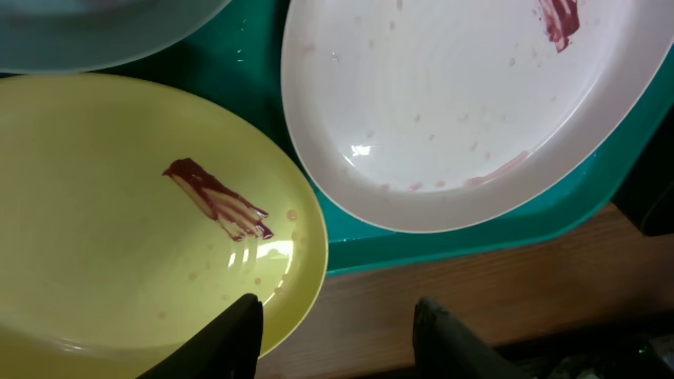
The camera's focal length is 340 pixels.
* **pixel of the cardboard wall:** No cardboard wall in view
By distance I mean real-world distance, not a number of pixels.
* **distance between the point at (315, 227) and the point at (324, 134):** 49 mm
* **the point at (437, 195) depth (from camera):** 209 mm
